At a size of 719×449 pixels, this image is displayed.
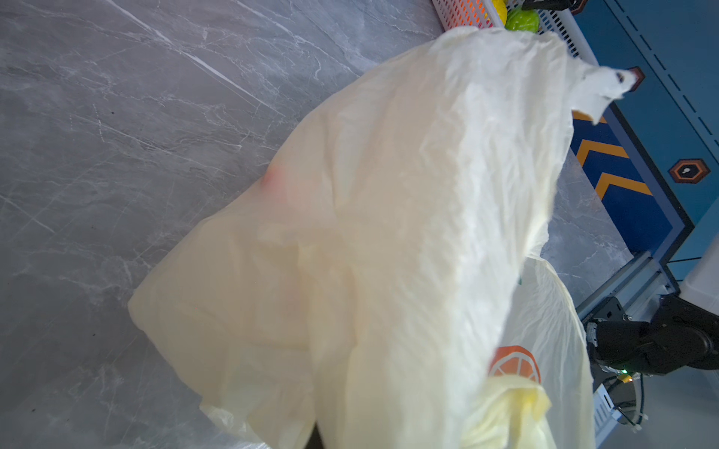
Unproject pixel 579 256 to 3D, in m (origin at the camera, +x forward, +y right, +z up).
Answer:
(0.453, 0.412, -0.061)

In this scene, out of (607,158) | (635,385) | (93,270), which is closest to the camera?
(93,270)

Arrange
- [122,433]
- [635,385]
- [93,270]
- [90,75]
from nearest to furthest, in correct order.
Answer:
[122,433], [93,270], [90,75], [635,385]

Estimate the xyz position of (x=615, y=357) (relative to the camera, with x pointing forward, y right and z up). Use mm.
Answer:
(351, 368, -180)

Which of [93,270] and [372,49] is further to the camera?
[372,49]

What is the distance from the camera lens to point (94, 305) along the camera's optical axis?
0.677 ft

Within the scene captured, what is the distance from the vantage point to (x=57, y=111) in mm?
238

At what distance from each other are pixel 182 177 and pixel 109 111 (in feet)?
0.309

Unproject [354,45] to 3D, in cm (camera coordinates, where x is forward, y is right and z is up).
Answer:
(41.2, 0.6, 26.8)

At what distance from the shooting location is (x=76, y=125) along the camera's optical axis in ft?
0.789

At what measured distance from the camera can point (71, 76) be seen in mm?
251

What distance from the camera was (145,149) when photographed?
0.837 ft

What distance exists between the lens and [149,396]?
202 millimetres

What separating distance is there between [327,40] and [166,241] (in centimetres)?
35.0

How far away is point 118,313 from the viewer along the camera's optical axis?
210 millimetres

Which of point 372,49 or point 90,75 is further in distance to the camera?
point 372,49

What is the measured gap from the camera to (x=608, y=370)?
379 mm

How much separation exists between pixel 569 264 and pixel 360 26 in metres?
0.526

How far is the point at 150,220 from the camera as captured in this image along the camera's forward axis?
9.36 inches

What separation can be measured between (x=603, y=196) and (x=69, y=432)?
0.911 meters

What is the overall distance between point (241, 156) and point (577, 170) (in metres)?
0.664

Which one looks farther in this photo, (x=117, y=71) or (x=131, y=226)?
(x=117, y=71)

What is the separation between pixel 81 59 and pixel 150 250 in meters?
0.206
